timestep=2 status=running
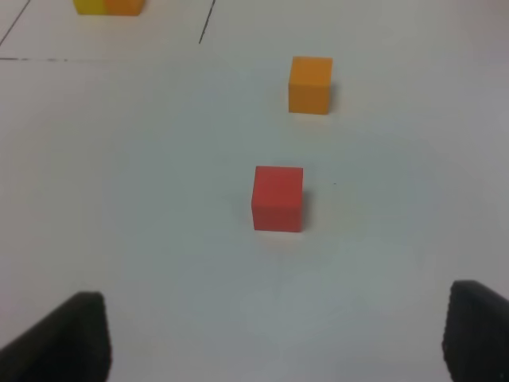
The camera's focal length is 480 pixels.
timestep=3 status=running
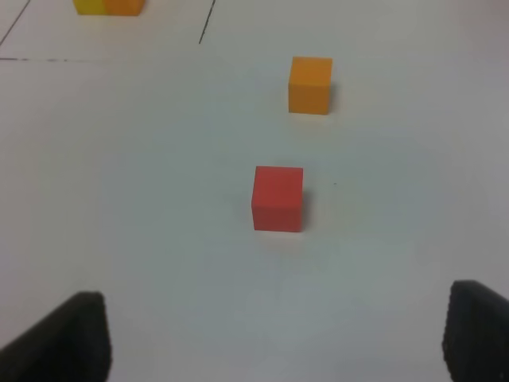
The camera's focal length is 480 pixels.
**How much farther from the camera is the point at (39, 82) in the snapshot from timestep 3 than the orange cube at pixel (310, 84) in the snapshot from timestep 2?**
7.3 centimetres

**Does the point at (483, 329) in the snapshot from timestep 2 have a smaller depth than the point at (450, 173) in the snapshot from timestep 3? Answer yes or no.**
yes

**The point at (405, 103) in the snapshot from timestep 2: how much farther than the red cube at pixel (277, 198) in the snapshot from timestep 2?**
12.0 centimetres

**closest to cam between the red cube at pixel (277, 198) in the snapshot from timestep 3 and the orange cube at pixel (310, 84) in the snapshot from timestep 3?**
the red cube

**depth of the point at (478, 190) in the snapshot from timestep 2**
43.5 centimetres

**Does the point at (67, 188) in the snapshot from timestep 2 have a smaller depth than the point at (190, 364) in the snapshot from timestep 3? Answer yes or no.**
no

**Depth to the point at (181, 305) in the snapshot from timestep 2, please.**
37.3 centimetres

